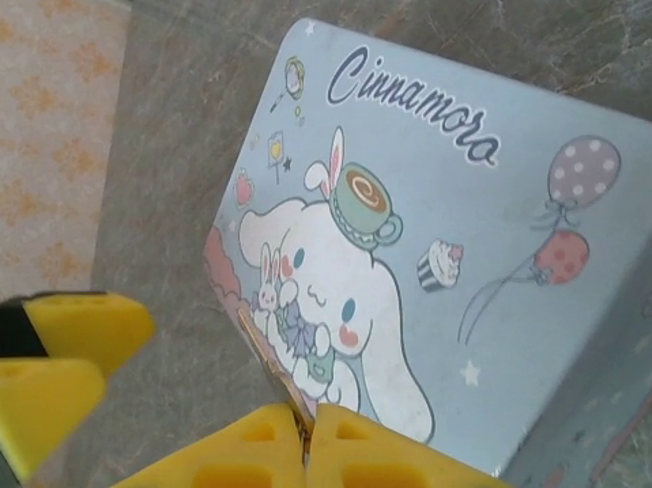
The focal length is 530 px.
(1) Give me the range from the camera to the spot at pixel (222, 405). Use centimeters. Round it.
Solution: 37 cm from the camera.
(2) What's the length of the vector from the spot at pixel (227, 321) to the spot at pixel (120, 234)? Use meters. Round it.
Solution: It's about 0.28 m.
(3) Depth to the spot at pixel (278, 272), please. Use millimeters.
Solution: It's about 210 mm away.
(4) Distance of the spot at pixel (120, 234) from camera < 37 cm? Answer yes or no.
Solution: no
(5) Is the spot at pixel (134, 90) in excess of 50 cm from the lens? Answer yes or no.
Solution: yes
